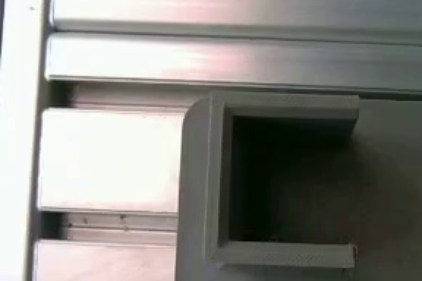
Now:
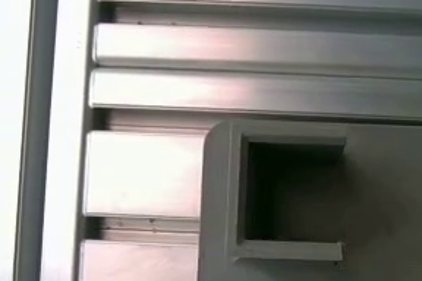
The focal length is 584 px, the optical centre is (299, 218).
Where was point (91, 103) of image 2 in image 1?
[48, 74]
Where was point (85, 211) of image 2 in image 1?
[40, 205]
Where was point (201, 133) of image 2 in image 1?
[180, 111]
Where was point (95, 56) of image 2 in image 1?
[53, 18]
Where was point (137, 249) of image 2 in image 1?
[103, 251]
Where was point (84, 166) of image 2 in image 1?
[39, 150]
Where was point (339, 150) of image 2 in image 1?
[347, 128]
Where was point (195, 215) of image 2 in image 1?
[173, 210]
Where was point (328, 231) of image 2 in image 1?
[336, 231]
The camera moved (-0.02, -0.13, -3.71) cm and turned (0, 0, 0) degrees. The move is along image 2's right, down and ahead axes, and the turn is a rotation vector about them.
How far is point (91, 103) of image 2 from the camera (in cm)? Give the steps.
In image 1: (48, 74)
Lens distortion: small
Without the rotation = (48, 74) rotated by (0, 0, 0) degrees = (48, 74)
Disparity in x = 48 − 91 = -43 px
Pixels from centre = 48 − 299 = -251 px
Depth = (focal length × move right − pixels from centre × move ahead) / disparity = (584 × (-0.02) − (-251) × (-3.71)) / (-43) = (-11.68 − 931.21) / (-43) = -942.89 / (-43) = 21.9 cm
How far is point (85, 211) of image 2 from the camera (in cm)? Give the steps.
In image 1: (40, 205)
Lens distortion: small
Without the rotation = (40, 205) rotated by (0, 0, 0) degrees = (40, 205)
Disparity in x = 40 − 85 = -45 px
Pixels from centre = 40 − 299 = -259 px
Depth = (focal length × move right − pixels from centre × move ahead) / disparity = (584 × (-0.02) − (-259) × (-3.71)) / (-45) = (-11.68 − 960.89) / (-45) = -972.57 / (-45) = 21.6 cm
